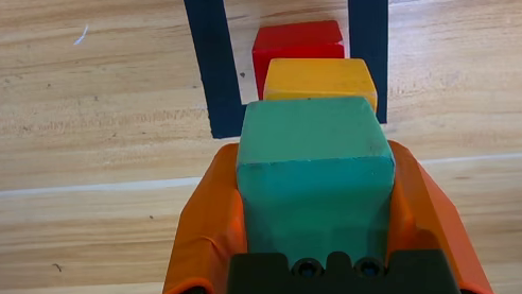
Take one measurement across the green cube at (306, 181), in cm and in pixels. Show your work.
Real size ≈ 4.1 cm
Edge pixels: (238, 184), (394, 178)
Size in the image = √((394 − 238)² + (184 − 178)²) = 156 px
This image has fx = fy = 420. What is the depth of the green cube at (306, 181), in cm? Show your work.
Depth = focal length × real size / size in the image = 420 × 4.1 / 156 = 11.0 cm
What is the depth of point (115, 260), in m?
0.30
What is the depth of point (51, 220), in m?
0.28
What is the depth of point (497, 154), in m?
0.25
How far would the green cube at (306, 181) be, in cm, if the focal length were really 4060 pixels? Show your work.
Depth = focal length × real size / size in the image = 4060 × 4.1 / 156 = 106.7 cm
